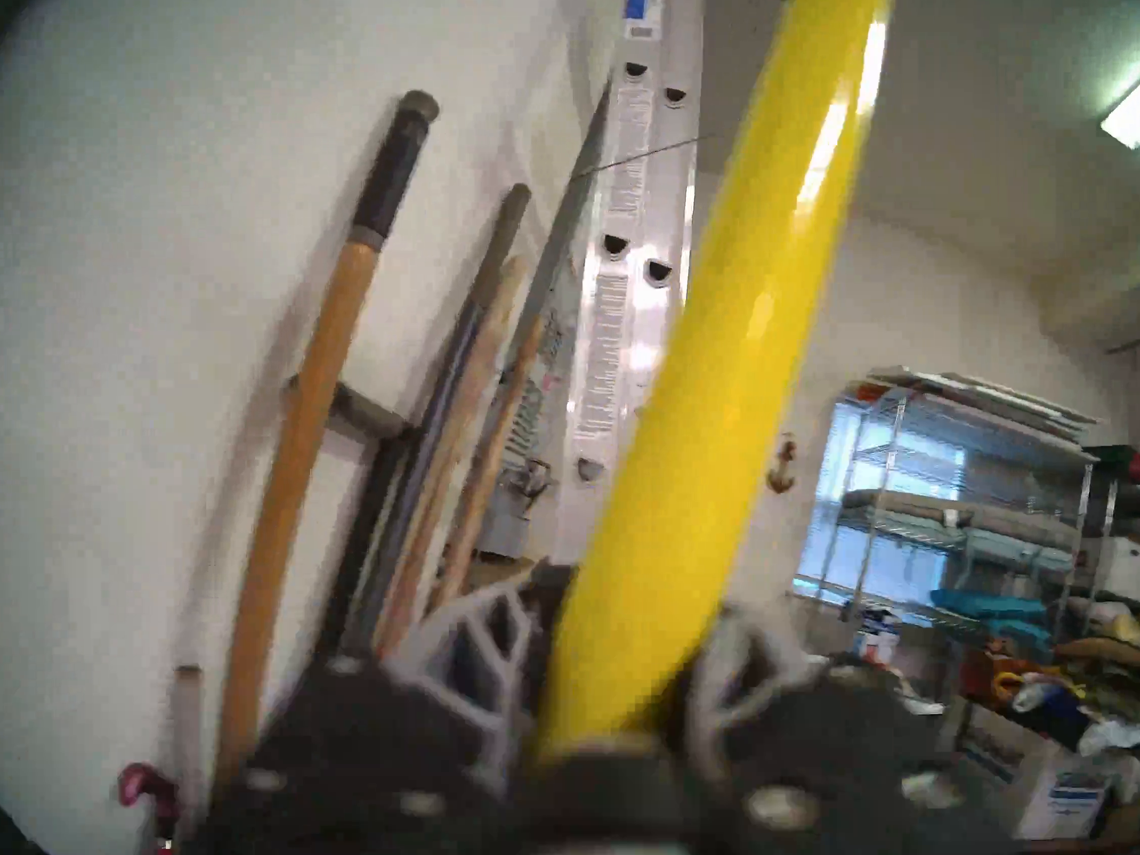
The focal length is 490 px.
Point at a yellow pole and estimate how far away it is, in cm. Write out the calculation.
Pixel: (658, 560)
Edges: (674, 332), (793, 376)
Size in pixels = √((793 − 674)² + (376 − 332)²) = 127 px
Physical size ≈ 2.5 cm
Depth = focal length × physical size ÷ size in pixels = 490 × 2.5 ÷ 127 = 9.6 cm
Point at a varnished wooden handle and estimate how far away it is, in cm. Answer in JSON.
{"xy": [488, 463], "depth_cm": 76.3}
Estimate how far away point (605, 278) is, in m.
0.650
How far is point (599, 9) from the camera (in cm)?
92.1
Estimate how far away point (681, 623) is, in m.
0.088
